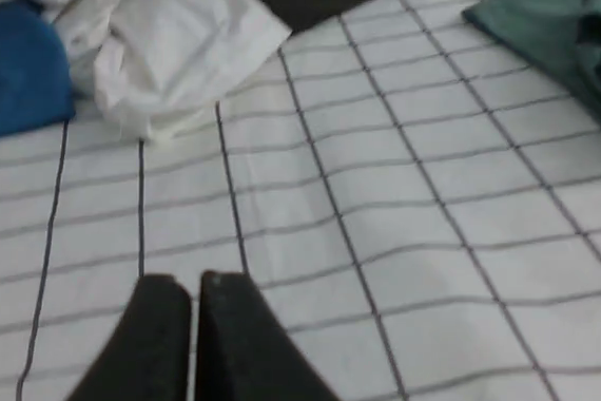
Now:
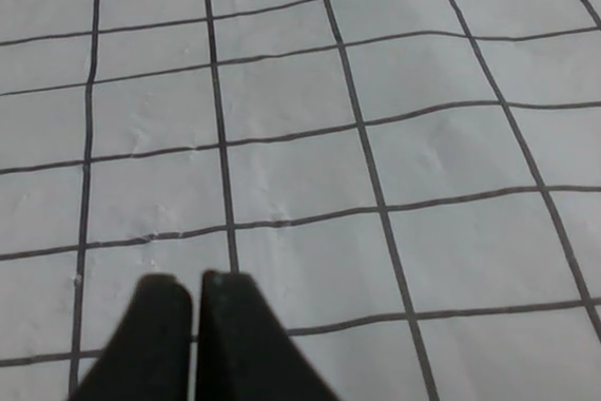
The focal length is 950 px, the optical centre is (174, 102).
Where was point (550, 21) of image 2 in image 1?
[575, 284]
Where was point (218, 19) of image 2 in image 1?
hidden
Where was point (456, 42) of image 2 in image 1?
[486, 308]
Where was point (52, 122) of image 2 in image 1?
out of view
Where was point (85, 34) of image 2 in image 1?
hidden
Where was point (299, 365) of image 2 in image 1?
on the gripper
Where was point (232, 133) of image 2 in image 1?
out of view
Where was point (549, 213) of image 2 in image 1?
out of view
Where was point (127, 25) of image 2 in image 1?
hidden
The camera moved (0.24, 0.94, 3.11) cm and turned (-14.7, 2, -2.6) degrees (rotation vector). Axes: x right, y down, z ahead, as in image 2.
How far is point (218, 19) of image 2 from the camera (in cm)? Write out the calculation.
Same point in image 1: hidden, so can't triangulate
Depth ≈ 38.2 cm
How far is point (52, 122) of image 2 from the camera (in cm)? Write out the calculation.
Same point in image 1: out of view, so can't triangulate
Depth ≈ 34.7 cm
